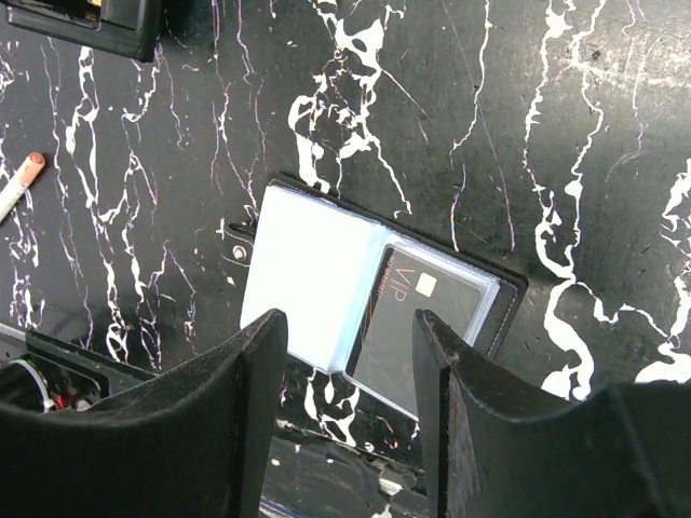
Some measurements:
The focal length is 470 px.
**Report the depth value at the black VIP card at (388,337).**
25.4cm

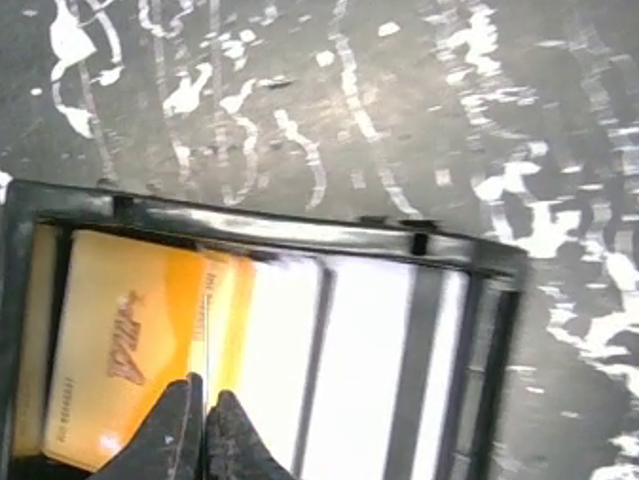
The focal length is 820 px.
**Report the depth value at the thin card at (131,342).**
28.7cm

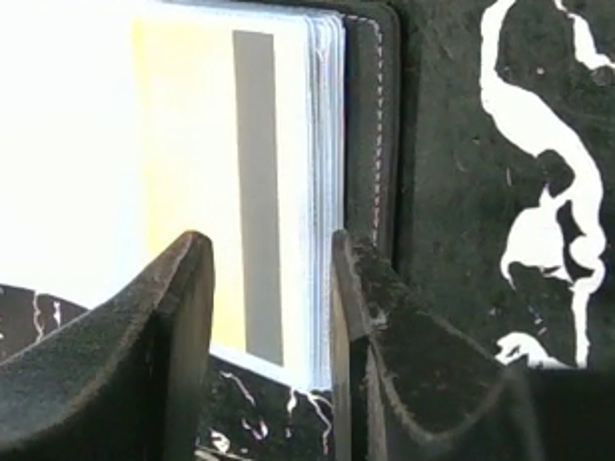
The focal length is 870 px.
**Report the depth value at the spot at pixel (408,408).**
7.5cm

